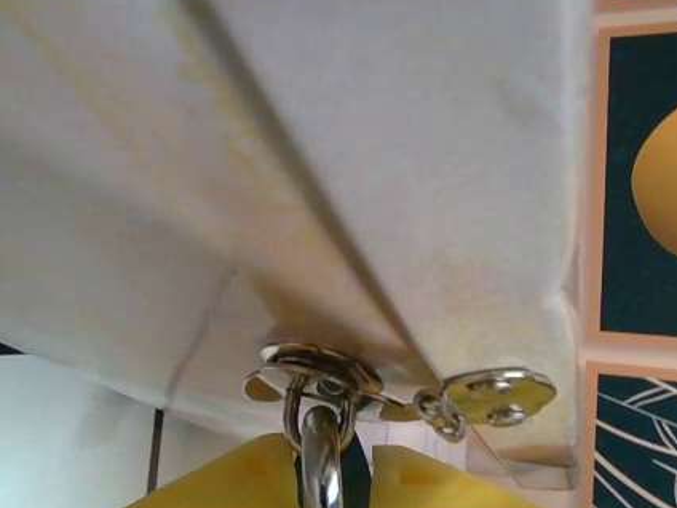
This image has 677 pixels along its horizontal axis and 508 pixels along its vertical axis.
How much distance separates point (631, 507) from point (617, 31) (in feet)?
1.573

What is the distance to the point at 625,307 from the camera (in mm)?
629

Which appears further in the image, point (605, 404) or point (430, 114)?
point (605, 404)

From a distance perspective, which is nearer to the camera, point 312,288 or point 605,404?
point 312,288

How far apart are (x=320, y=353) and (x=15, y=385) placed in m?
0.075

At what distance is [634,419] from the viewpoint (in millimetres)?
615

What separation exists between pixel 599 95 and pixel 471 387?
2.193ft

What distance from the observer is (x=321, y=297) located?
68mm

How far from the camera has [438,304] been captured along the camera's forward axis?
62mm

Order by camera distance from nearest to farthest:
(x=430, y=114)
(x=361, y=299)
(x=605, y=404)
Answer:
(x=430, y=114), (x=361, y=299), (x=605, y=404)

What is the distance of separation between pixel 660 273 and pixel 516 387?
62.5 centimetres

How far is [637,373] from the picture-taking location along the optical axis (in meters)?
0.619

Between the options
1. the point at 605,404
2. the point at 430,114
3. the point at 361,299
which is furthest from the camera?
the point at 605,404

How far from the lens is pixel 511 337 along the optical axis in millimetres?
66

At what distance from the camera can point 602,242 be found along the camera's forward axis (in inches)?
25.33

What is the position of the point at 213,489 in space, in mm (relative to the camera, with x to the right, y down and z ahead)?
(-15, 29, 76)

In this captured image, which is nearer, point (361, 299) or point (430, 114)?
point (430, 114)

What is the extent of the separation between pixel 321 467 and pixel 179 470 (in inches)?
4.56

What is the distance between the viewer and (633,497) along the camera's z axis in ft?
1.994

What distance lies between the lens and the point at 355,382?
7.9cm

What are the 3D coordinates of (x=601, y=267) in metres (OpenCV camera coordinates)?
(0.265, 0.014, 0.641)

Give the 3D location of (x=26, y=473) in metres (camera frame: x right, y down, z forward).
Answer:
(-0.062, 0.044, 0.125)
